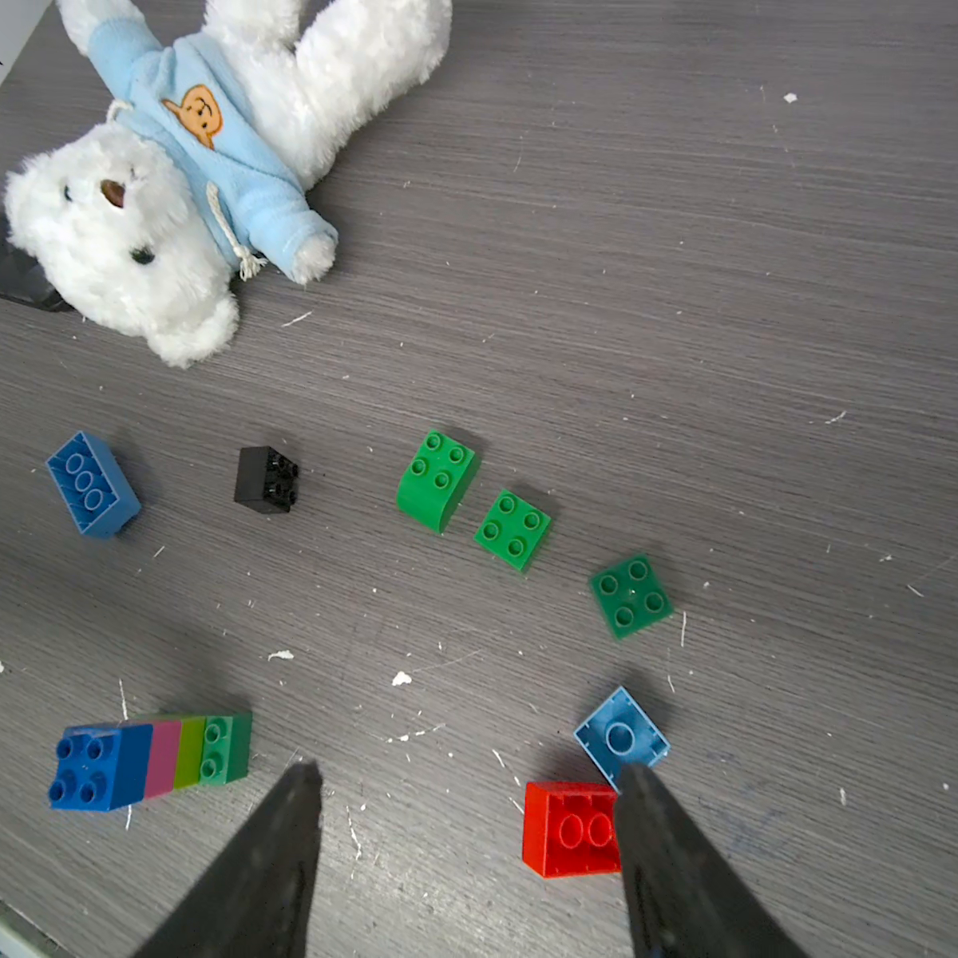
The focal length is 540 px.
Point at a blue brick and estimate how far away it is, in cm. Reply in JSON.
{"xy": [83, 467], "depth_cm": 35.5}
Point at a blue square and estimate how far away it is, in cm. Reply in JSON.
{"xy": [620, 736], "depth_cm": 25.2}
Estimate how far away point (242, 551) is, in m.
0.343
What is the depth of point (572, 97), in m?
0.386
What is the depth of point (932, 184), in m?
0.313
